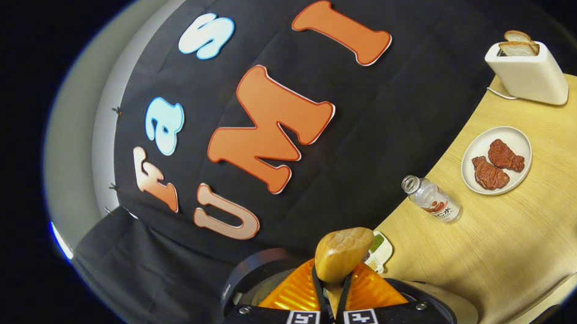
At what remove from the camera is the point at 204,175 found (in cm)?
68.7

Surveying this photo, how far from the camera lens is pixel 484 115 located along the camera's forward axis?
14.20 inches

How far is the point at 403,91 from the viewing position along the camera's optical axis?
470 millimetres

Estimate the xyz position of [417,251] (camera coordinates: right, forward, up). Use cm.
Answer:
(34.3, 39.5, -28.4)

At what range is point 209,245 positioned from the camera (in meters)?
0.870

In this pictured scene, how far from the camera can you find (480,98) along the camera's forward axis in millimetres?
393

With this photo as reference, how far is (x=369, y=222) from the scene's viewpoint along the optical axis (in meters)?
0.655

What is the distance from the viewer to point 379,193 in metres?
0.601

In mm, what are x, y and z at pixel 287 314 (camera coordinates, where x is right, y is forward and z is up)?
(-5, 59, -74)

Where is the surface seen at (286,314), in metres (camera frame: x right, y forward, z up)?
(-0.006, 0.059, -0.074)

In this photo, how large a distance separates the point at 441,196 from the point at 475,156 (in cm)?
21.3

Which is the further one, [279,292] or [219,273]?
[219,273]

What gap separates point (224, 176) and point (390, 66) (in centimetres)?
67.9

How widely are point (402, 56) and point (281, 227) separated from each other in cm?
81.1

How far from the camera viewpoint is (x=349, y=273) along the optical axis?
9.9 centimetres

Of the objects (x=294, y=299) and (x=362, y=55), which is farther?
(x=362, y=55)

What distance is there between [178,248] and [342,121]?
1077 mm

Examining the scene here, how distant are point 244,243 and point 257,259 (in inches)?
27.98

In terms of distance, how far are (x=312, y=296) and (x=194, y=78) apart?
28.60 inches

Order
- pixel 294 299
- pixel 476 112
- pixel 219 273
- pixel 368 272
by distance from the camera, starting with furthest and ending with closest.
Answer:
pixel 219 273 → pixel 476 112 → pixel 368 272 → pixel 294 299

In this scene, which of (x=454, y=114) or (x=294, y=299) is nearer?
(x=294, y=299)

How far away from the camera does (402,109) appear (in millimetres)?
492

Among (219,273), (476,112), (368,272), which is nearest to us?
(368,272)
